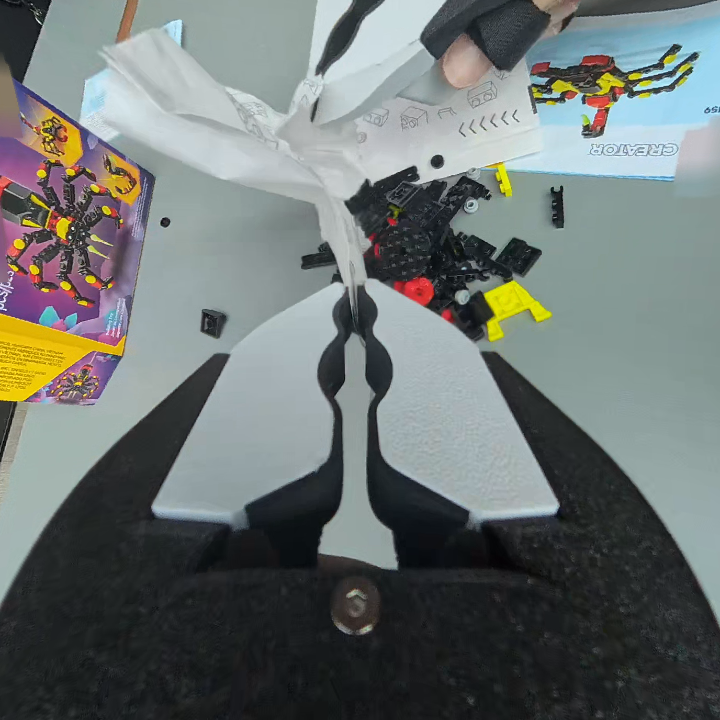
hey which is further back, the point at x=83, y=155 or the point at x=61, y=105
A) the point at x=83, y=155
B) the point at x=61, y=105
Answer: B) the point at x=61, y=105
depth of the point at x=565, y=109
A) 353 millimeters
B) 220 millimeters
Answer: B) 220 millimeters
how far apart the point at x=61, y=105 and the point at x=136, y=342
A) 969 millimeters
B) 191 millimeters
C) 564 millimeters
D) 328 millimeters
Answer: D) 328 millimeters
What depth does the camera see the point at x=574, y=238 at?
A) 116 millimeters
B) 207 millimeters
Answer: B) 207 millimeters
